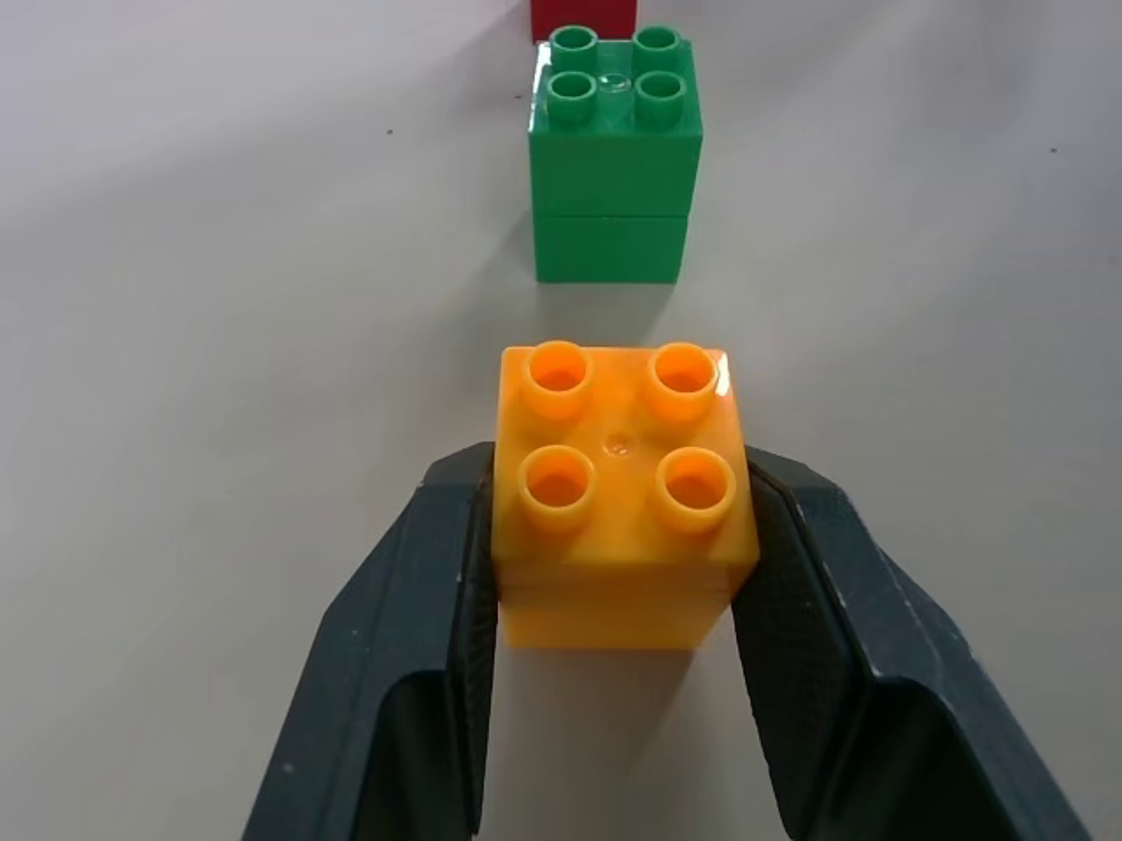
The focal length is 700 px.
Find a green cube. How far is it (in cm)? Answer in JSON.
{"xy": [617, 109], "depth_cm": 13.0}
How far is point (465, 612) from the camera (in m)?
0.07
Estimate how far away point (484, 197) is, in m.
0.17
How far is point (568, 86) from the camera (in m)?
0.13
